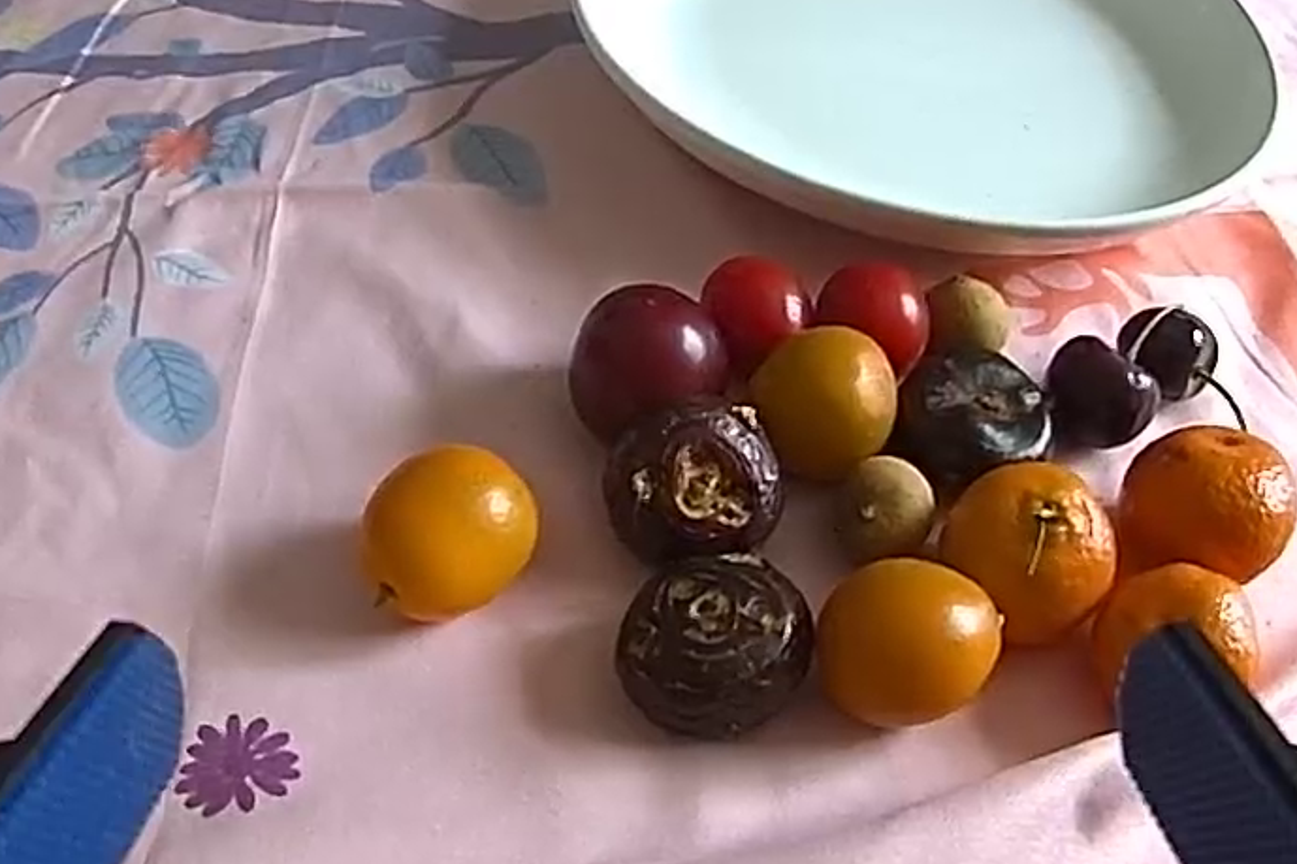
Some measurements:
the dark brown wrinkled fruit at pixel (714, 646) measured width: 4 cm
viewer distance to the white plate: 41 cm
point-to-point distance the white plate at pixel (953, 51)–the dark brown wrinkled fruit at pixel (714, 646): 26 cm
